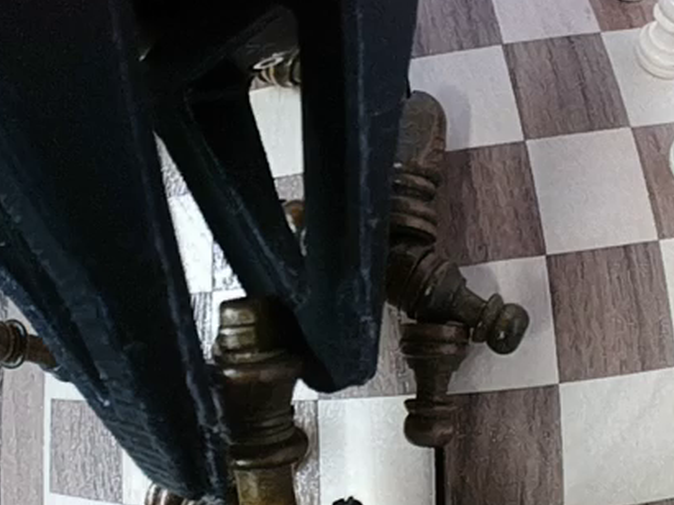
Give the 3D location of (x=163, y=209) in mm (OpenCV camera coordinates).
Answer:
(-17, -4, 52)

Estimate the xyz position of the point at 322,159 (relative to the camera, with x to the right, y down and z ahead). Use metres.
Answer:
(-0.002, -0.013, 0.077)

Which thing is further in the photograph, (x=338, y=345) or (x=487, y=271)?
(x=487, y=271)

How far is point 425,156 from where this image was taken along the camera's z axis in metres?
0.13

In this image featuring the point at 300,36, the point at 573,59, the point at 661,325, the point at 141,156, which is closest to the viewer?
the point at 141,156

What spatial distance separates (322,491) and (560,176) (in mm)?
97

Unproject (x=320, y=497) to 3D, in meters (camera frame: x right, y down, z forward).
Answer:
(-0.003, 0.060, 0.129)

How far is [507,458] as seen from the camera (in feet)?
0.40

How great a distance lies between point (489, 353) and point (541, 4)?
0.10 metres

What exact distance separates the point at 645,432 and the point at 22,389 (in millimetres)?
183

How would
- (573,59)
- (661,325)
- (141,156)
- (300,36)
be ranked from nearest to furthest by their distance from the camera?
1. (141,156)
2. (300,36)
3. (661,325)
4. (573,59)

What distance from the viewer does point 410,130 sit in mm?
133

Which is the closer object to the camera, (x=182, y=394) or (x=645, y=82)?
(x=182, y=394)

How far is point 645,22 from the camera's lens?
0.452ft

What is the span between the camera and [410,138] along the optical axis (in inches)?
5.19

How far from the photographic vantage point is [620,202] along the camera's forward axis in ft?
0.42

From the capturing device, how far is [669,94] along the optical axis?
13.1 cm

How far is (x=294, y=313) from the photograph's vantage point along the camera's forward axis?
8.9 centimetres

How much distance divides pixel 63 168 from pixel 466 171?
0.11 m

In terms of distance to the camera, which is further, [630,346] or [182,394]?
[630,346]

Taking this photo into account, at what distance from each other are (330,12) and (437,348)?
0.07 meters

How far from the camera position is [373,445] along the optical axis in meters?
0.13

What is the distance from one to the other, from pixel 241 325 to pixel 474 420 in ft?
0.22
